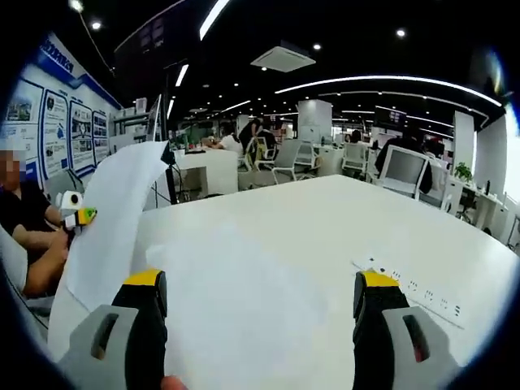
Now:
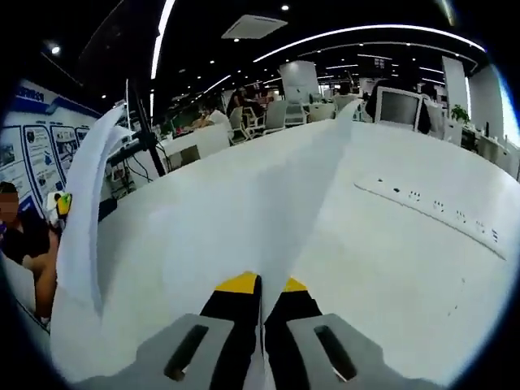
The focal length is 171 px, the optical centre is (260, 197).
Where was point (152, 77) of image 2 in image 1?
[176, 84]
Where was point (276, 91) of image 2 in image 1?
[290, 125]
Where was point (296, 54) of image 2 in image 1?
[317, 93]
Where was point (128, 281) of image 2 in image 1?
hidden
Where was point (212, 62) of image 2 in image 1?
[236, 84]
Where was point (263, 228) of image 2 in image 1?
[278, 291]
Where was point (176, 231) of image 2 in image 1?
[201, 277]
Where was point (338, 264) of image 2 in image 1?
[328, 325]
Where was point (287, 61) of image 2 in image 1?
[306, 98]
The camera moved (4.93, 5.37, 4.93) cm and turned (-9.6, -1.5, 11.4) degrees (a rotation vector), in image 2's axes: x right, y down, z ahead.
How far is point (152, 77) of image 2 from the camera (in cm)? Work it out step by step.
Same point in image 1: (176, 84)
Lens distortion: too large to triangulate
Depth ~ 298.4 cm
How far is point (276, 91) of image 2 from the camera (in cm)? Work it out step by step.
Same point in image 1: (290, 125)
Lens distortion: too large to triangulate
Depth ~ 481.4 cm
